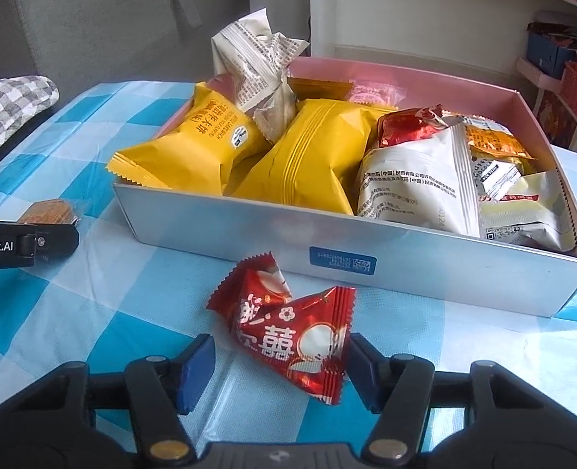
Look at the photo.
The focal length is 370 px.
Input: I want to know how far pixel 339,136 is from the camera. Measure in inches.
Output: 7.5 in
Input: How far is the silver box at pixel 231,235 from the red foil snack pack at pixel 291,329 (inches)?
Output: 2.8 in
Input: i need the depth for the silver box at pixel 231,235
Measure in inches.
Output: 7.2 in
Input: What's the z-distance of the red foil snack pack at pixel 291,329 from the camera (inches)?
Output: 5.0 in
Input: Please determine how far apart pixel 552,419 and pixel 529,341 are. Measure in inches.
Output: 4.9 in
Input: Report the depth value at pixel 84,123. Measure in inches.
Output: 12.7 in
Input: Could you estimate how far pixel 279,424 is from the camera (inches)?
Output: 5.6 in
